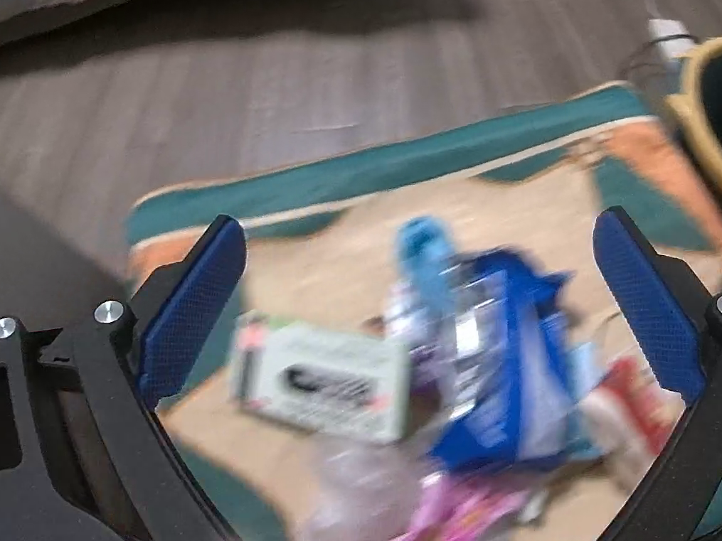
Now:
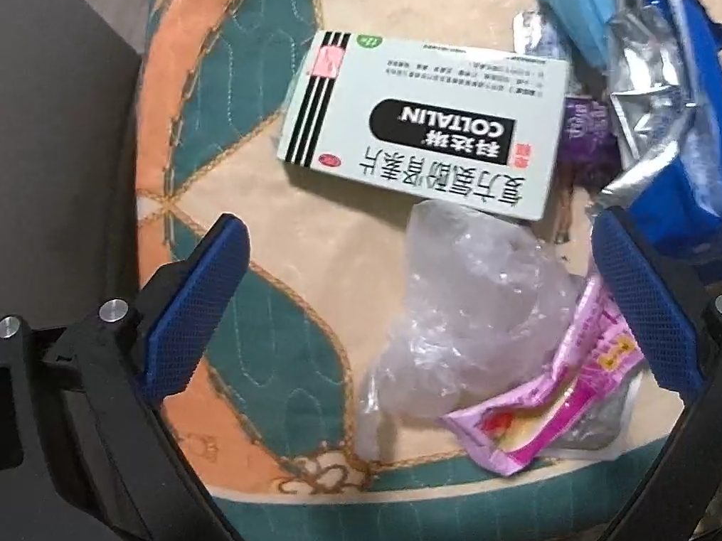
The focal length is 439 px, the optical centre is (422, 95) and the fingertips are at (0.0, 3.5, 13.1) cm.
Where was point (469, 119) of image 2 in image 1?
[346, 378]
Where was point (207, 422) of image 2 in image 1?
out of view
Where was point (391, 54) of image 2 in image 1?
[292, 334]
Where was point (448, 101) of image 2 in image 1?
[332, 366]
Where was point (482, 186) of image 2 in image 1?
[358, 420]
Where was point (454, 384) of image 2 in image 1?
[348, 539]
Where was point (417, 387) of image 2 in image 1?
[329, 539]
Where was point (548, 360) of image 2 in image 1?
[400, 531]
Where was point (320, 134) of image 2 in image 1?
[255, 384]
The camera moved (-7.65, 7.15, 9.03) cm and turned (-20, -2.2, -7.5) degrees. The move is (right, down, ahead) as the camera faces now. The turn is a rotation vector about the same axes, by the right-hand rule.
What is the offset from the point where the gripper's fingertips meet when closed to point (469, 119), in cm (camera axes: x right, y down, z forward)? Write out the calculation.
In image 1: (346, 378)
Lens distortion: too large to triangulate
Estimated depth ≈ 18.8 cm
Right of the camera = (x − centre x) × depth ÷ focal length = (469 − 422) × 18.8 ÷ 439 = 2.0 cm
Down from the camera = (y − centre y) × depth ÷ focal length = (119 − 95) × 18.8 ÷ 439 = 1.0 cm
Offset = (right, down, depth) − fingertips = (2.0, 1.0, 18.8) − (0.0, 3.5, 13.1) = (2.0, -2.5, 5.7) cm
If I closed now, would that point be between the fingertips? no
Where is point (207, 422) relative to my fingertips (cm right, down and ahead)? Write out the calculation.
In image 1: out of view, so can't triangulate
Estimated depth ≈ 15.6 cm
Right of the camera ≈ -10.9 cm
Down from the camera ≈ 16.7 cm
Offset = (right, down, depth) − fingertips = (-10.9, 16.7, 15.6) − (0.0, 3.5, 13.1) = (-10.9, 13.2, 2.5) cm
If I closed now, would that point be between the fingertips? no
